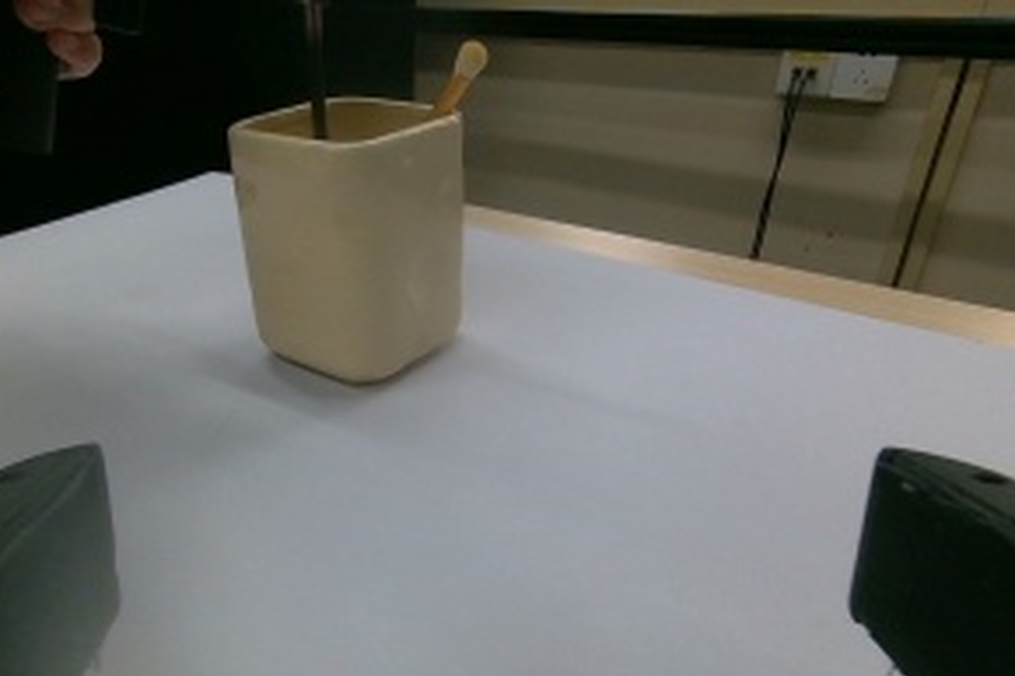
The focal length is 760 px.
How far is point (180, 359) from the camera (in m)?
0.382
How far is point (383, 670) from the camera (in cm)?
21.7
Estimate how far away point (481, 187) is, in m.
1.719
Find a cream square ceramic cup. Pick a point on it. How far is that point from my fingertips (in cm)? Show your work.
Where the fingertips would meet: pixel (472, 477), depth ≈ 11.2 cm
Cream square ceramic cup: pixel (355, 197), depth ≈ 29.9 cm
Ahead = object depth − fingertip depth = 29.9 − 11.2 = 18.7 cm
Right of the fingertips ≈ -3.1 cm
Down from the fingertips ≈ -9.6 cm
Distance = √(ahead² + right² + down²) = √(18.7² + (-3.1)² + (-9.6)²) = 21.2 cm
